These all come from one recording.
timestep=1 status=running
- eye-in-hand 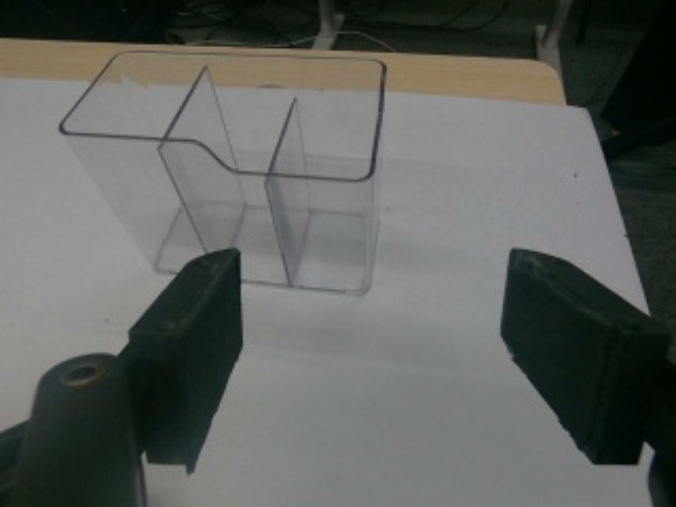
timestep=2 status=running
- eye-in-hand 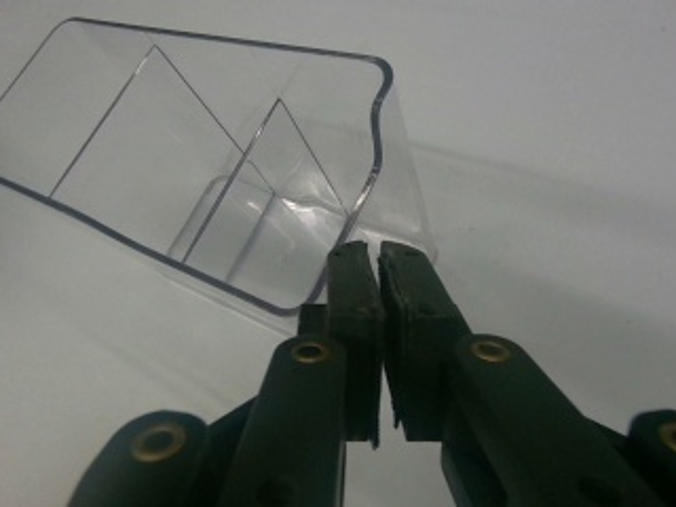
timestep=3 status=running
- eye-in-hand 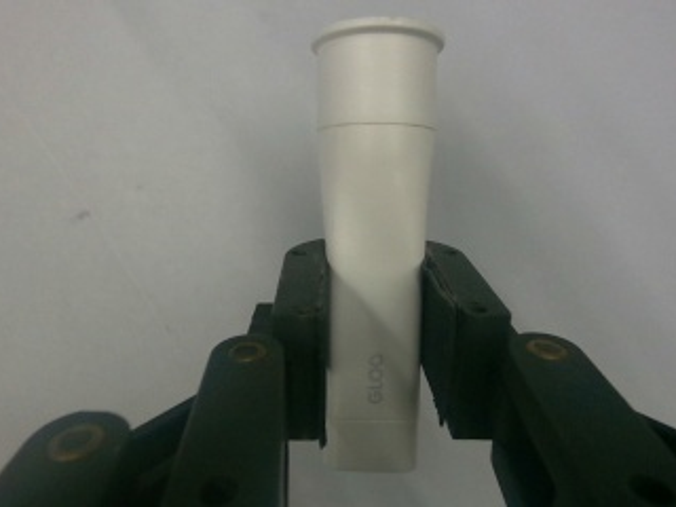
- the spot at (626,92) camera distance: 14.8 cm
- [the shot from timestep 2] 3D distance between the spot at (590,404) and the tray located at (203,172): 20.6 cm
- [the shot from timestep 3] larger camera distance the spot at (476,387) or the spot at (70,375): The spot at (70,375)
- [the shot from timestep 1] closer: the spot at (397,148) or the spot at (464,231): The spot at (464,231)
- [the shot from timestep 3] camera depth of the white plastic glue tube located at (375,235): 8.9 cm
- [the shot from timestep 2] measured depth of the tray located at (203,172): 24.8 cm
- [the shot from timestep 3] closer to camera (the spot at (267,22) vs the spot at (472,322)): The spot at (472,322)
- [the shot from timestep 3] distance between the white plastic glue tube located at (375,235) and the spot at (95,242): 9.4 cm
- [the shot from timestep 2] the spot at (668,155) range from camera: 17.6 cm
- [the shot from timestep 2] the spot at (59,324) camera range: 24.0 cm
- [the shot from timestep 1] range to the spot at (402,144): 32.2 cm
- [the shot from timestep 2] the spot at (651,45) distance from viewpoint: 19.5 cm
